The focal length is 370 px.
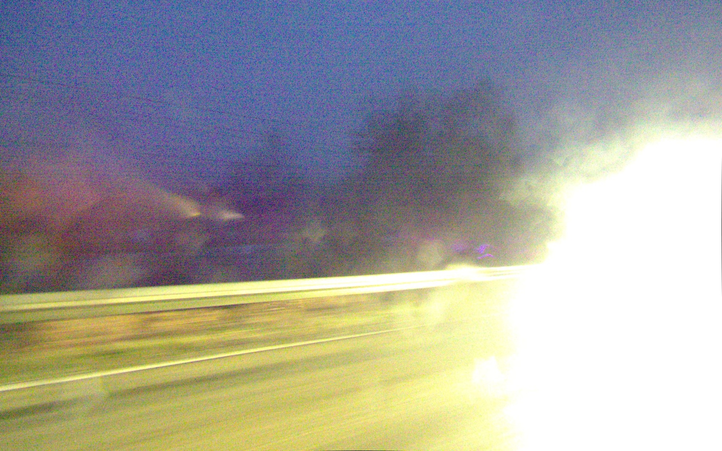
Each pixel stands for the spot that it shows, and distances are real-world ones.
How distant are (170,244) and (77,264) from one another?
7.73 m

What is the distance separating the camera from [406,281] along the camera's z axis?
6967mm

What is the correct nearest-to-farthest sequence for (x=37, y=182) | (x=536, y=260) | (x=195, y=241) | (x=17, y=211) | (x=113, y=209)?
(x=536, y=260), (x=17, y=211), (x=37, y=182), (x=195, y=241), (x=113, y=209)

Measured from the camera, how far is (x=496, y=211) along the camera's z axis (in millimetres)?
34453

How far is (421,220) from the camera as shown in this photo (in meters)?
32.9

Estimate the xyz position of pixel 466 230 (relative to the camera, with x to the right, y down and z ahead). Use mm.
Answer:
(11013, 279, 39824)

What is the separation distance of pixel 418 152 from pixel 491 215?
9819 millimetres

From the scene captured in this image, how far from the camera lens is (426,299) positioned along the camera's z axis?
24.5 feet

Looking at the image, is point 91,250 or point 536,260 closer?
point 536,260

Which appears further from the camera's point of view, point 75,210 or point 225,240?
point 225,240

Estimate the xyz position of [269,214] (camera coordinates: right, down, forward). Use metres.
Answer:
(-6.61, -0.95, 26.08)

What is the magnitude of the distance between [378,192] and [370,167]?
2324 mm

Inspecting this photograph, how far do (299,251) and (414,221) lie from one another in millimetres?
12770

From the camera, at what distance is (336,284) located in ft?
20.4

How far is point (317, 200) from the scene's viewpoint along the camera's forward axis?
2413cm

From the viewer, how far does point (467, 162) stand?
36.1 m

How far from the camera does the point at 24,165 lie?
16946 millimetres

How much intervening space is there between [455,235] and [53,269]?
31803 millimetres

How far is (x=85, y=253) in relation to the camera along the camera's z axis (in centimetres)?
1938

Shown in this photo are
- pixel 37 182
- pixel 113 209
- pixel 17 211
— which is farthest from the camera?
pixel 113 209

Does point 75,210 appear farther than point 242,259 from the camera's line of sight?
No

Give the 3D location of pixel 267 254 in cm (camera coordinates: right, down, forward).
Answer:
(-590, 153, 2257)

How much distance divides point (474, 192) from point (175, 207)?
86.4ft
